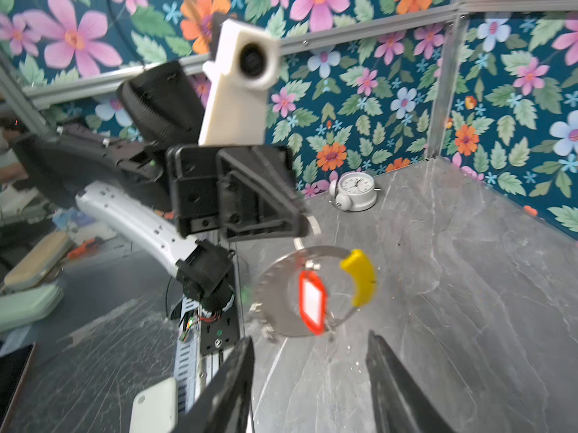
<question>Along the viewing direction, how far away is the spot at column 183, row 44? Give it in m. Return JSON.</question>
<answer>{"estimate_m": 0.544}</answer>
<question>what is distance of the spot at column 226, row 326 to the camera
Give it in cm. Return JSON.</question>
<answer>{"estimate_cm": 49.6}</answer>
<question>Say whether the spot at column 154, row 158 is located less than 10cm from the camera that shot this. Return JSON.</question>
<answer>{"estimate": false}</answer>
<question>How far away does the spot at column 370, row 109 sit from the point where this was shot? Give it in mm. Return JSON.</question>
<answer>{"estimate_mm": 723}</answer>
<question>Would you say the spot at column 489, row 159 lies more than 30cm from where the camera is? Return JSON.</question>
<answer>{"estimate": true}</answer>
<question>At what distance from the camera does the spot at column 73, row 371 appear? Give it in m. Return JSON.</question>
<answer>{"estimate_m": 0.502}</answer>
